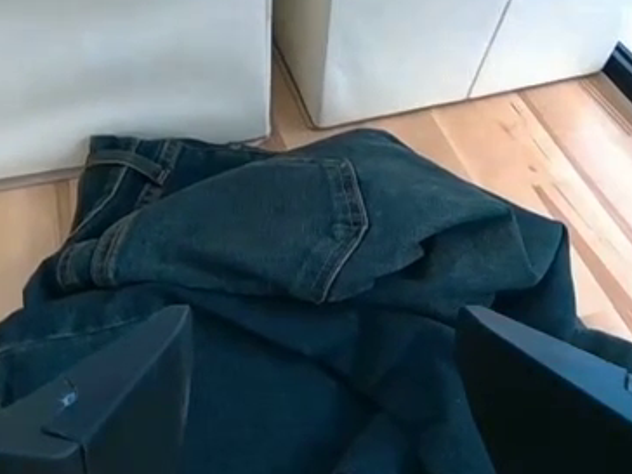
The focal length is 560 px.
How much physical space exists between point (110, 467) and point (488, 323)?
6.4 centimetres

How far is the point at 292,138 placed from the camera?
479 mm

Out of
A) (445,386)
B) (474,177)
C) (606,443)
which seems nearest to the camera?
(606,443)

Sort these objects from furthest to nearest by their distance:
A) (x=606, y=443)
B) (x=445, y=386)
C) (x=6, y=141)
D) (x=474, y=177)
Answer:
(x=474, y=177)
(x=6, y=141)
(x=445, y=386)
(x=606, y=443)

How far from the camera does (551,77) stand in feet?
1.711

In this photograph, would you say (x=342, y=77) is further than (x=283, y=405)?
Yes

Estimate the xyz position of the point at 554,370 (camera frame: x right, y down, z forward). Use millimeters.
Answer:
(32, 18, 78)

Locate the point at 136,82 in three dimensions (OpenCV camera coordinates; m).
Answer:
(-0.127, -0.109, 0.387)

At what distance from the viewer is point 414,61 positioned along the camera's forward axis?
17.62 inches

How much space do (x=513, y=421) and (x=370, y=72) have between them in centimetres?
38.8

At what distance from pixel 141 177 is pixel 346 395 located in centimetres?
21.1

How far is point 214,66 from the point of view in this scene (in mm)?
398

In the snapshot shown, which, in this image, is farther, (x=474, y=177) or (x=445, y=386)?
(x=474, y=177)

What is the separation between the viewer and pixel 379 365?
318mm

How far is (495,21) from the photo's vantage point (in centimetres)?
43.9

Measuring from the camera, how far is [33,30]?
332mm

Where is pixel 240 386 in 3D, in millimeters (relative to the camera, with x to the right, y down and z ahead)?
(-43, 84, 316)

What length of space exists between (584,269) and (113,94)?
1.183ft

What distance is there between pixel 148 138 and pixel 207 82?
0.226 feet

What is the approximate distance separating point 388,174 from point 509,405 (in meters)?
0.263

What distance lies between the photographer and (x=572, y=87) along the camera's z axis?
1.750ft

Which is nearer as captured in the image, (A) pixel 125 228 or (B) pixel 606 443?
(B) pixel 606 443

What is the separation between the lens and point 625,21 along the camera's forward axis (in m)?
0.490
